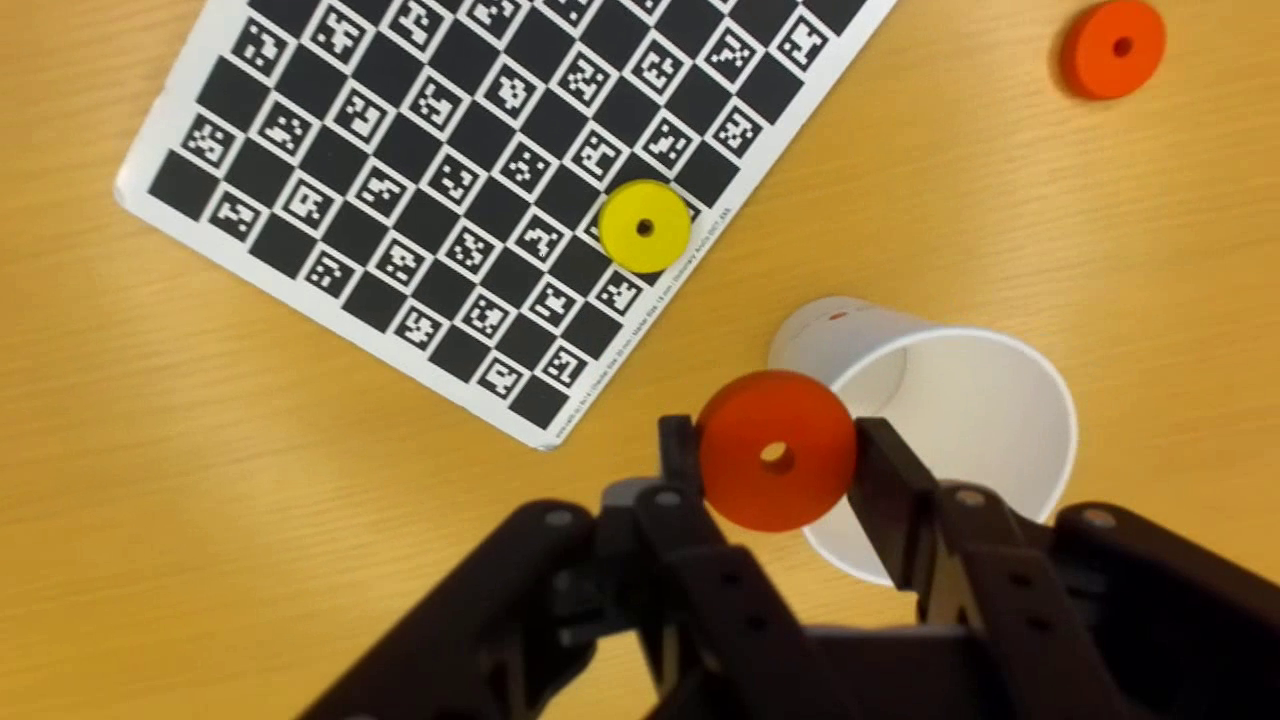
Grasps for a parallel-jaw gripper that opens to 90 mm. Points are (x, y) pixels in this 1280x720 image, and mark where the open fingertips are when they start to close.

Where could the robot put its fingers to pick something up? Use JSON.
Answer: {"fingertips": [[579, 259], [706, 186]]}

